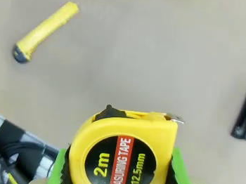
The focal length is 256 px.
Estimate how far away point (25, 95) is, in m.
0.454
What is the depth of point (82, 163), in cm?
12.9
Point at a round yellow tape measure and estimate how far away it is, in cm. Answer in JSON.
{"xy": [122, 159], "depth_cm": 12.9}
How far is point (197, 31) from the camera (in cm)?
44.3
